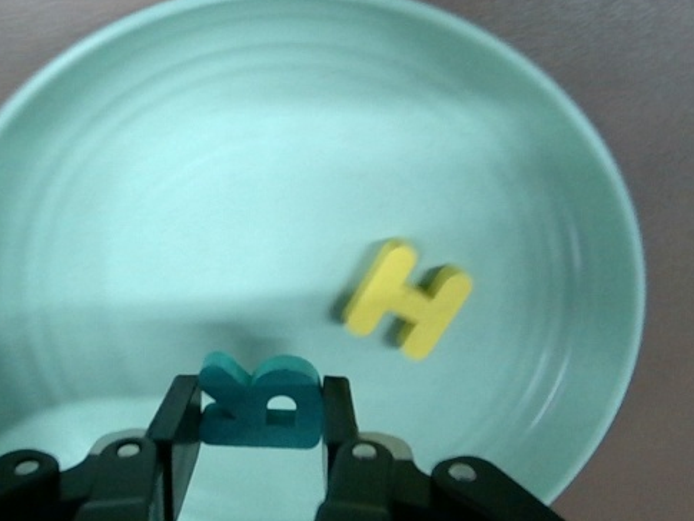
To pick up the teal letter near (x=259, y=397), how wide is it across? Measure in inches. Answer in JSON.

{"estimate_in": 1.2}

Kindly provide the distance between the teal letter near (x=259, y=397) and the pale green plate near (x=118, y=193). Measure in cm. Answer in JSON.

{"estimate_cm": 7.2}

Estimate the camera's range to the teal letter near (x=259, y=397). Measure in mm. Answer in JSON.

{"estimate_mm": 148}

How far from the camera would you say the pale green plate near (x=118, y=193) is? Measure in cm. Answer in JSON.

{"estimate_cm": 16.5}

